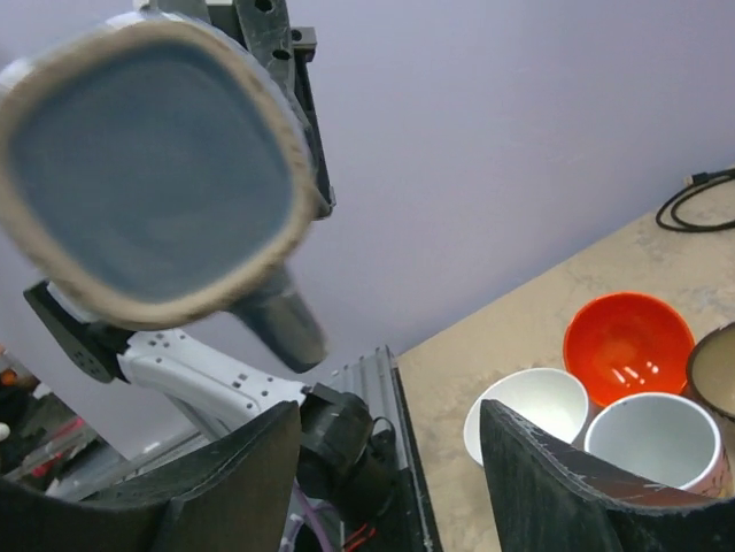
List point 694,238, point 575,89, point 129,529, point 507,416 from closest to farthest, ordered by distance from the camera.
point 129,529 → point 507,416 → point 694,238 → point 575,89

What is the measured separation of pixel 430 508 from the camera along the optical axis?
1.624ft

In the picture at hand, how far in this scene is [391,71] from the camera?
2.118ft

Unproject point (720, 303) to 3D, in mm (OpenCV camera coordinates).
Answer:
(372, 28, 501)

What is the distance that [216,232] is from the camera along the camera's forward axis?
84 mm

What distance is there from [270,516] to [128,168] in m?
0.065

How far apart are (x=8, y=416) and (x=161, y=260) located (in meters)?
1.782

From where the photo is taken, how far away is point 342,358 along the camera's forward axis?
0.802 metres

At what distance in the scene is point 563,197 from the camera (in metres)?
0.717

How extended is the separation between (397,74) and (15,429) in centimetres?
150.6

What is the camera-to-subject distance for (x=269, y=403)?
47.3 cm

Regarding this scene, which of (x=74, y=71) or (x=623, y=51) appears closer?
(x=74, y=71)

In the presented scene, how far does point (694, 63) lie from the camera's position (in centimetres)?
65.6

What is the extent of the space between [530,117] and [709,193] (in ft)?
0.889

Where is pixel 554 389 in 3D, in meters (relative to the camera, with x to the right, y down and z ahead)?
(0.177, 0.107, 0.462)

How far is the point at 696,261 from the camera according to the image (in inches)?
22.48

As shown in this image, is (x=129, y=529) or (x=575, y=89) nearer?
(x=129, y=529)

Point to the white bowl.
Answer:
[528,403]
